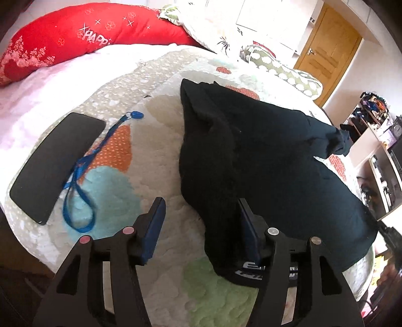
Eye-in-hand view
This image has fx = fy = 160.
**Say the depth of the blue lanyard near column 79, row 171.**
Approximately 0.134 m.

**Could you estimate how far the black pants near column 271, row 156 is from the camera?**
Somewhere near 0.214 m.

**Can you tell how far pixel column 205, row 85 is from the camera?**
About 0.261 m from the camera.

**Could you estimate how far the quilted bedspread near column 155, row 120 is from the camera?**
Approximately 0.213 m.

